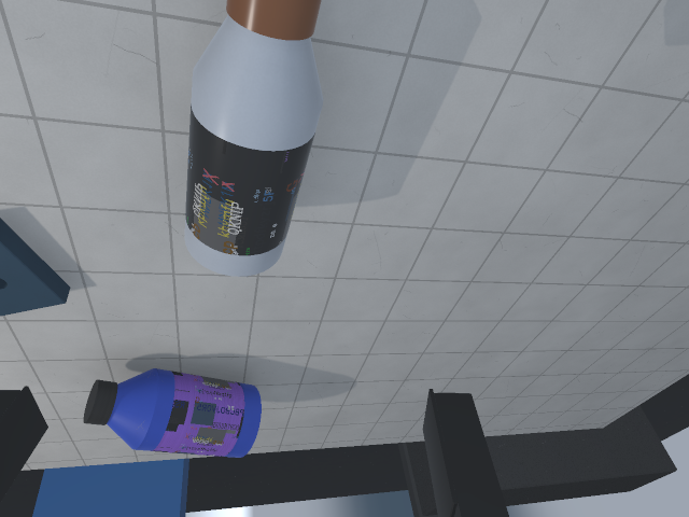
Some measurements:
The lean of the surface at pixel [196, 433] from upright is 52 degrees.
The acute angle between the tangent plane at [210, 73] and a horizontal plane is 63 degrees.
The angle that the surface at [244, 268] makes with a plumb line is 81 degrees.
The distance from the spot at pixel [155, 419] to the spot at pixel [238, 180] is 8.9 inches.
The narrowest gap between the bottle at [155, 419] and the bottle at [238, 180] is 6.3 inches.
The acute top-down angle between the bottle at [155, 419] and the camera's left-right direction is 37 degrees.
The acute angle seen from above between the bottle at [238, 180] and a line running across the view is 74 degrees.
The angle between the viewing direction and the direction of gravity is 50 degrees.
